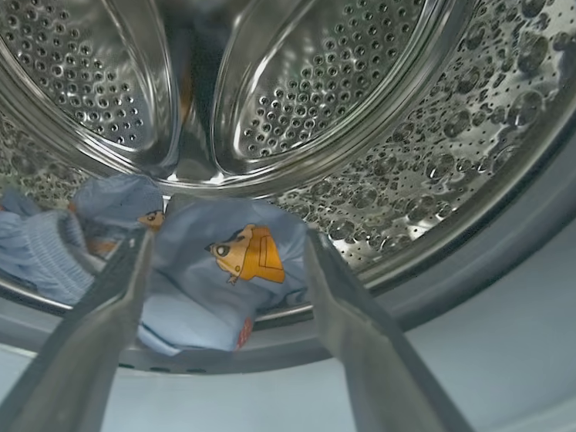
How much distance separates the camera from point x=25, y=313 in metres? 0.199m or so.
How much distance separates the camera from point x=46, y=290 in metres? 0.205m or so.
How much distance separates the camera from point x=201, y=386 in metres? 0.198m or so.
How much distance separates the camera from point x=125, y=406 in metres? 0.190m or so.
